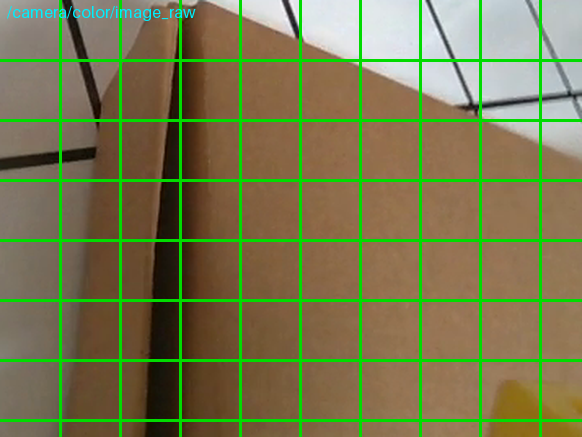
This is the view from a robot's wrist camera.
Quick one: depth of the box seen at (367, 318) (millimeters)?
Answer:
Approximately 152 mm
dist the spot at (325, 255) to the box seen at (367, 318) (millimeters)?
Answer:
Approximately 17 mm
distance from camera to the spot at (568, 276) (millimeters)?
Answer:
Approximately 213 mm
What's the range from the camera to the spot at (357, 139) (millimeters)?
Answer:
Approximately 178 mm
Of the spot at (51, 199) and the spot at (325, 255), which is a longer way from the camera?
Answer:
The spot at (51, 199)
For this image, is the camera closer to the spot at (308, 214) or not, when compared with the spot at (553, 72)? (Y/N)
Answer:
Y
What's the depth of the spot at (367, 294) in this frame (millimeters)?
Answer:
Approximately 155 mm
